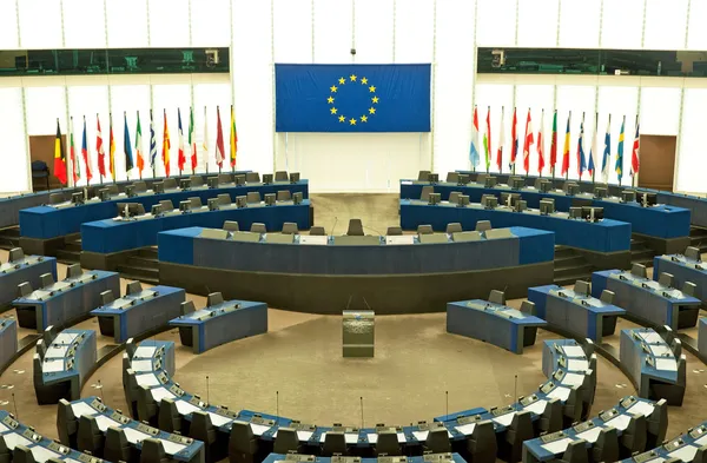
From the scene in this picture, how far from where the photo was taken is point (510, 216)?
81.9ft

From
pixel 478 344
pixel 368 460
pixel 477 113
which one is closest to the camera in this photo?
pixel 368 460

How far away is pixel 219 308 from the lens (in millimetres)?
19875

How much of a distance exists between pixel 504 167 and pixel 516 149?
3506 millimetres

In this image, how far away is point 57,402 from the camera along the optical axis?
1641 cm

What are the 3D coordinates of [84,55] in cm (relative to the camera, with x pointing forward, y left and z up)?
(3134, 874, 570)

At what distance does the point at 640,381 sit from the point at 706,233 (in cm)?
1043

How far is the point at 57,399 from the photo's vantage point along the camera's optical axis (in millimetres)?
16375

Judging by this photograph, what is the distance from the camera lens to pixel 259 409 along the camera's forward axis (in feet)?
54.0

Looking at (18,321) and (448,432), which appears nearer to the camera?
(448,432)

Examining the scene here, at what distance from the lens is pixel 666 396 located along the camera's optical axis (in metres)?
16.3

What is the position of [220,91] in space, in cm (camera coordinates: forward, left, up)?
(3262, 448, 474)

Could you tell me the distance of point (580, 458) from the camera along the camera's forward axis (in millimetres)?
12812

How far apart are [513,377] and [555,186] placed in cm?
1199

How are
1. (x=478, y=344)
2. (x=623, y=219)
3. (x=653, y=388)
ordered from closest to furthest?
(x=653, y=388) < (x=478, y=344) < (x=623, y=219)

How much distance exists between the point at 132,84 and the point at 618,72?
15990 millimetres

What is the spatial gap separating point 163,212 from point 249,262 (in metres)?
3.91

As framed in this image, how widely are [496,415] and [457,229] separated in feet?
30.3

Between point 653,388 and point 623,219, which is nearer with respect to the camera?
point 653,388

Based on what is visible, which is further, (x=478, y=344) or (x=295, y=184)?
(x=295, y=184)

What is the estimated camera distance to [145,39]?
31.8 meters

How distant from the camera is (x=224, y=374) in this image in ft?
59.3

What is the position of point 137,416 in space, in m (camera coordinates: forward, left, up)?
(15.80, 3.54, -3.03)
